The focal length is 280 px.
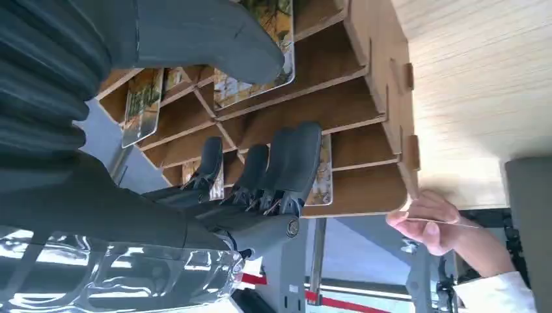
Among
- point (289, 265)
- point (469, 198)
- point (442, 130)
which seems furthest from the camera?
point (289, 265)

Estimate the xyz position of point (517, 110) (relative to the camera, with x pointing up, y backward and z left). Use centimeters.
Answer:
(4.5, -26.0, -22.4)

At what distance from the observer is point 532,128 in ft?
0.91

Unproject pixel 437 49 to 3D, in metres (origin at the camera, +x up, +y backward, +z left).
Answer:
(0.085, -0.216, -0.124)

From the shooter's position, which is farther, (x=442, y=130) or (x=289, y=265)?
(x=289, y=265)

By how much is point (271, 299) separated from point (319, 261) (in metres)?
0.73

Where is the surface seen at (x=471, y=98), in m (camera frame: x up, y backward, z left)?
(0.055, -0.257, -0.180)

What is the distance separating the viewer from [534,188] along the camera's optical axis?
0.29 metres

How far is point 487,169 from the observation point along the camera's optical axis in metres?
0.36

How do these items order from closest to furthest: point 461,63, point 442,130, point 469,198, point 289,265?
1. point 461,63
2. point 442,130
3. point 469,198
4. point 289,265

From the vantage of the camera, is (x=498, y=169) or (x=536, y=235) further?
(x=498, y=169)

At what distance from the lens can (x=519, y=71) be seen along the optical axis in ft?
0.72

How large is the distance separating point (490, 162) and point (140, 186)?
3211 millimetres

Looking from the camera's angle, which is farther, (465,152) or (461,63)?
(465,152)

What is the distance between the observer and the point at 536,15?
0.18 m

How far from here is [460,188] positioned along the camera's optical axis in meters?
0.42

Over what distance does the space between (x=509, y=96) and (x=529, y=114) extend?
37mm

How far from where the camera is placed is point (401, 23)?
0.664 feet

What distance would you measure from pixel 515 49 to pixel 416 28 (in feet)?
0.24

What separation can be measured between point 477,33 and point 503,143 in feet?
0.56

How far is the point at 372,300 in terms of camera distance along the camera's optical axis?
5.45m

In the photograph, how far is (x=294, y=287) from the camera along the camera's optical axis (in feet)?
4.34

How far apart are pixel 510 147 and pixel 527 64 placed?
0.440 ft
